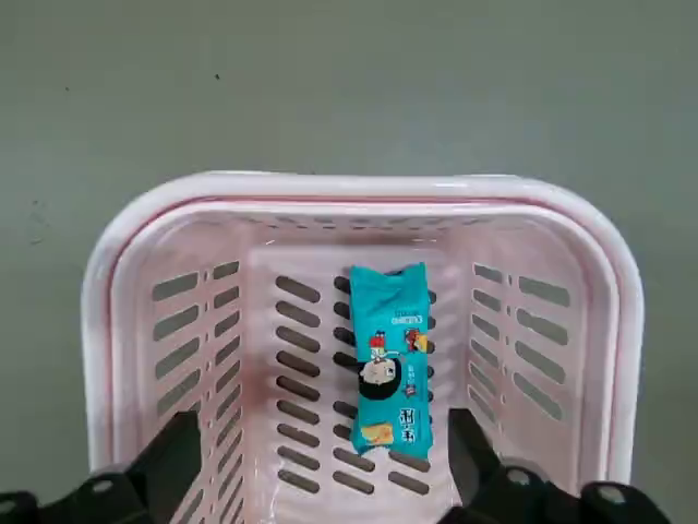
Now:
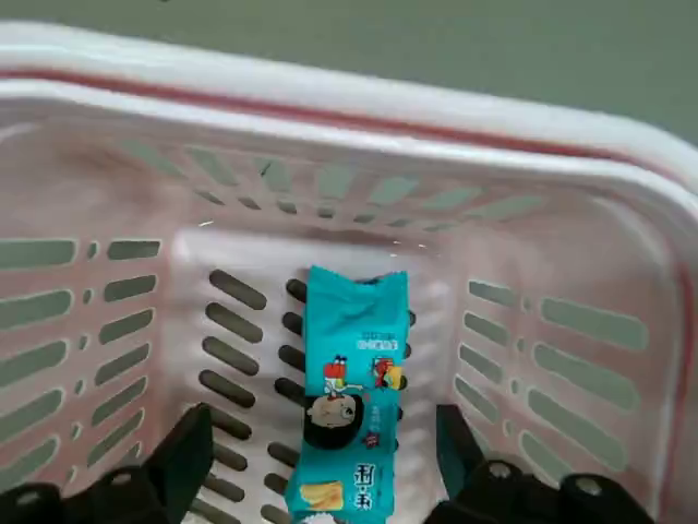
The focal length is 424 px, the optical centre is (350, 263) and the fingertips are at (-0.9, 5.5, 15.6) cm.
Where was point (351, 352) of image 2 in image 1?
[388, 327]
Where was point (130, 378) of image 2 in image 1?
[232, 360]
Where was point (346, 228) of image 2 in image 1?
[374, 233]
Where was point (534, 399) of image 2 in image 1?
[519, 347]
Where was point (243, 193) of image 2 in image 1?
[298, 224]
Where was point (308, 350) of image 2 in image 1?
[355, 329]
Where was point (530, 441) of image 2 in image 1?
[518, 377]
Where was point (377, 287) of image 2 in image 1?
[402, 277]
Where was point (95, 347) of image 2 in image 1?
[213, 340]
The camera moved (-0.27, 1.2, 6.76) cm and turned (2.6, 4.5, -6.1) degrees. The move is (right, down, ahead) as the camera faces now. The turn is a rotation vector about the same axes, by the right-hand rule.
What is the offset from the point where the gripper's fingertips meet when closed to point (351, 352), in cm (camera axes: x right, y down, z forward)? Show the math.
Match in image 1: (388, 327)
Lens distortion: small
With the camera's turn undone = (388, 327) rotated by (-2.6, -4.5, 6.1) degrees = (347, 348)
Parallax in x = 347 − 351 = -4 px, too small to triangulate
Estimated depth ≈ 19.8 cm
Right of the camera = (x − centre x) × depth / focal length = (351 − 350) × 19.8 / 424 = 0.0 cm
Down from the camera = (y − centre y) × depth / focal length = (352 − 263) × 19.8 / 424 = 4.2 cm
Offset = (right, down, depth) − fingertips = (0.0, 4.2, 19.8) − (-0.9, 5.5, 15.6) = (0.9, -1.3, 4.2) cm
If I closed now, would that point be between the fingertips? no
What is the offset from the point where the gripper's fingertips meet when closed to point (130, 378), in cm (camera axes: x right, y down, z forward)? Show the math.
Match in image 1: (232, 360)
Lens distortion: small
With the camera's turn undone = (232, 360) rotated by (-2.6, -4.5, 6.1) degrees = (183, 368)
Parallax in x = 183 − 130 = 53 px
Pixels from centre = 183 − 350 = -167 px
Depth = (focal length × move right − pixels from centre × move ahead) / parallax = (424 × (-0.27) − (-167) × 6.76) / 53 = (-114.48 − (-1128.92)) / 53 = 1014.44 / 53 = 19.1 cm
Right of the camera = (x − centre x) × depth / focal length = (130 − 350) × 19.1 / 424 = -9.9 cm
Down from the camera = (y − centre y) × depth / focal length = (378 − 263) × 19.1 / 424 = 5.2 cm
Offset = (right, down, depth) − fingertips = (-9.9, 5.2, 19.1) − (-0.9, 5.5, 15.6) = (-9.0, -0.3, 3.5) cm
If I closed now, would that point be between the fingertips? no
